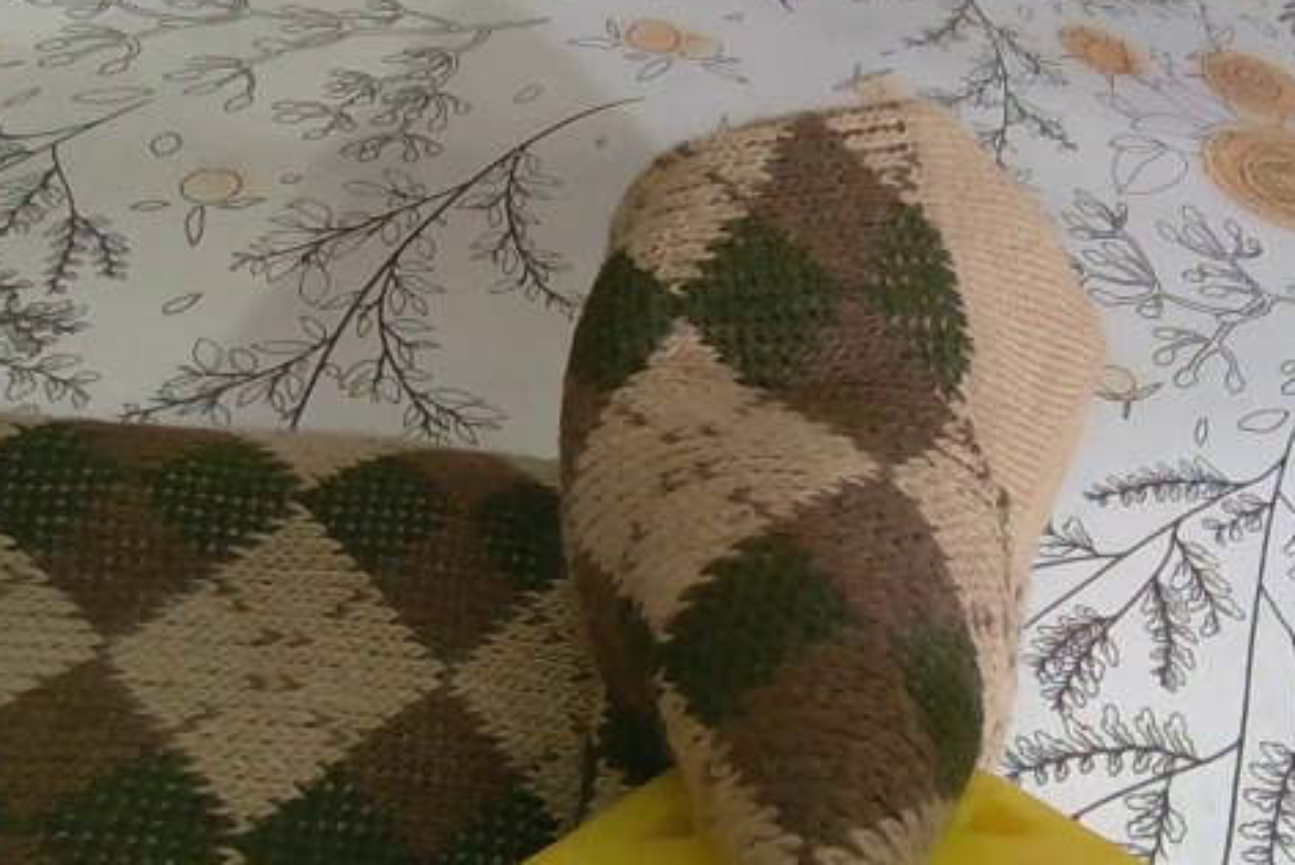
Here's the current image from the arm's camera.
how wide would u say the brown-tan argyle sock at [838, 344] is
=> 0.042 m
